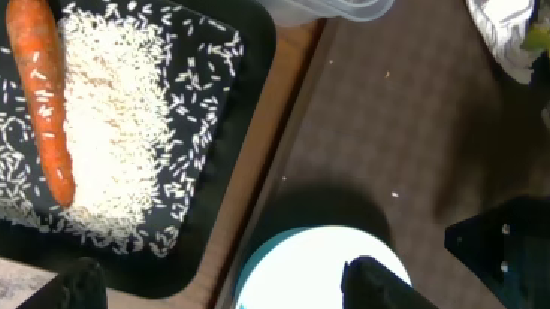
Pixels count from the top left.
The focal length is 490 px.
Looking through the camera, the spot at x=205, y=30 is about 31.5 centimeters away.
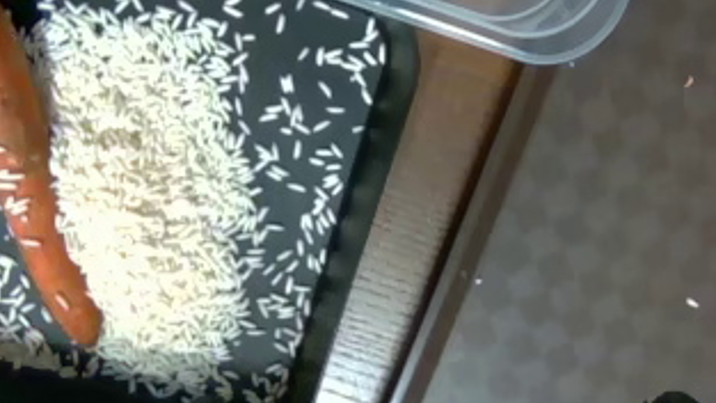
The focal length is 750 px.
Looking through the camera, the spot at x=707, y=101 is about 26.1 centimeters away.
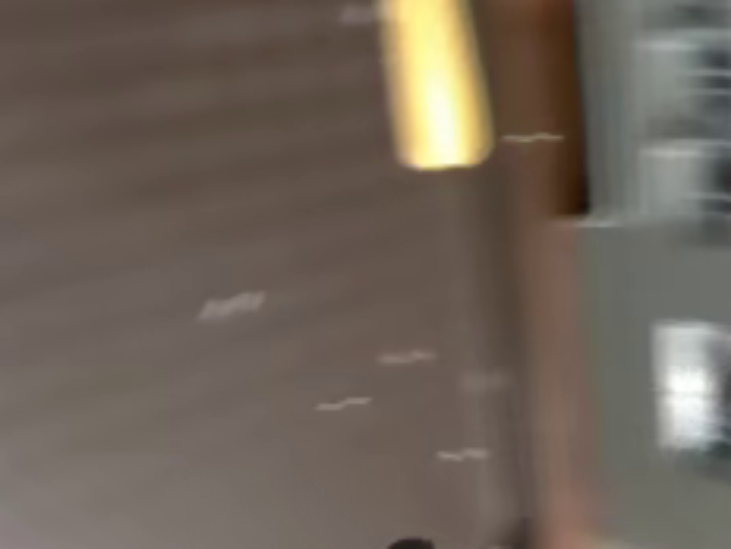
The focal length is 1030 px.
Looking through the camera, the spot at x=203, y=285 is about 33.6 centimeters away.
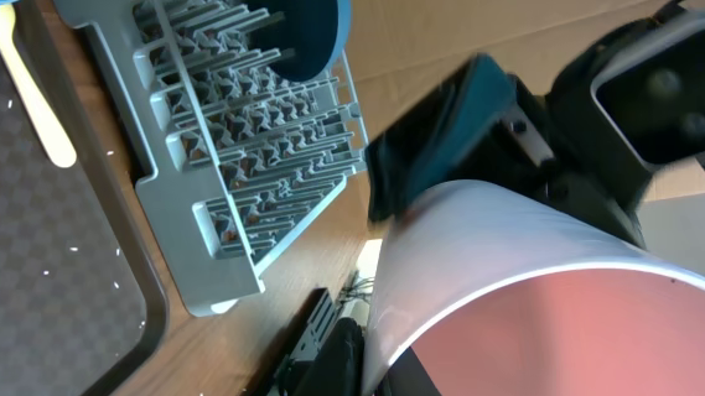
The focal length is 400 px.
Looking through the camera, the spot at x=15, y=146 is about 31.3 centimeters away.
